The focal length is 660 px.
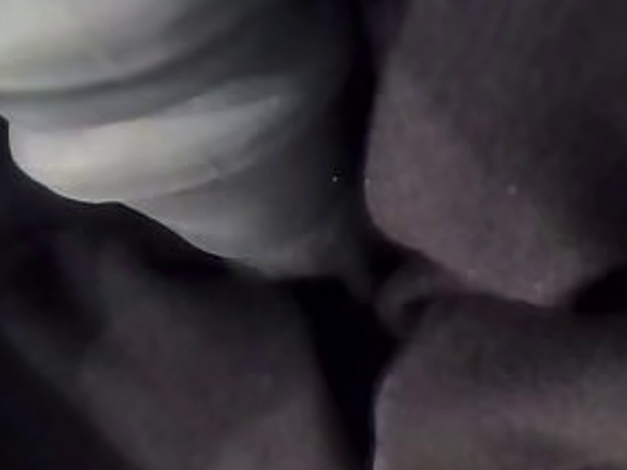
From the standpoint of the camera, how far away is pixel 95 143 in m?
0.068

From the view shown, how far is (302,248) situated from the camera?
7.5 cm

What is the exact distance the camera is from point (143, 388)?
9.5 centimetres

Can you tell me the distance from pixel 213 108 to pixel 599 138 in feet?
0.125

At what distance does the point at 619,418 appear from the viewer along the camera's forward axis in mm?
67

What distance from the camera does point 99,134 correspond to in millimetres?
67

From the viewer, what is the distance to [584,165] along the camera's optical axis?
6.6 centimetres

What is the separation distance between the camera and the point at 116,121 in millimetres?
67

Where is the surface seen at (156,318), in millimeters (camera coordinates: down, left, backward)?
(11, 21, -90)

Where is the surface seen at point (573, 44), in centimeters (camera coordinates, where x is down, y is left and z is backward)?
(-1.8, -2.4, -6.1)

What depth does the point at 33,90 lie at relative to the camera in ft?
0.215

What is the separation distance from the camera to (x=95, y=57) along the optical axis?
6.1 centimetres

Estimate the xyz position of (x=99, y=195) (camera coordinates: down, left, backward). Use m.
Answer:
(-0.004, 0.022, -0.069)

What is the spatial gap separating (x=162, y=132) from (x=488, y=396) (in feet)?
0.147

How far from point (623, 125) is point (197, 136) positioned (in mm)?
41
